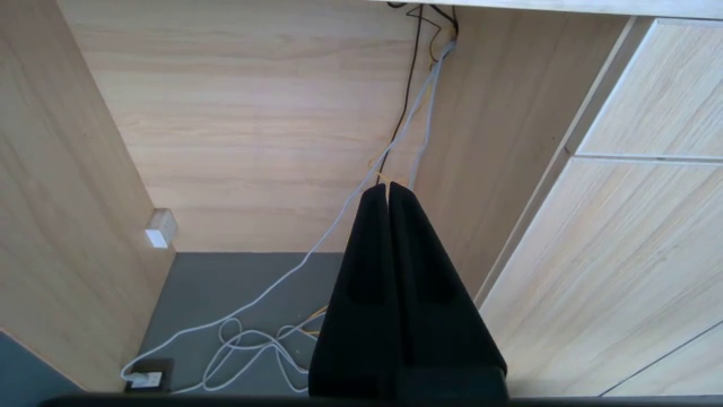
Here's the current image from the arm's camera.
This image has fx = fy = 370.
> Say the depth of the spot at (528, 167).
about 43.5 centimetres
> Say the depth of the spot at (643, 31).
about 28.8 centimetres
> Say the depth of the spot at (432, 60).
about 74.0 centimetres
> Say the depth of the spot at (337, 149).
about 91.9 centimetres
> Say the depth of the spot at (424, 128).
about 87.1 centimetres
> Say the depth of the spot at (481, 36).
about 56.9 centimetres
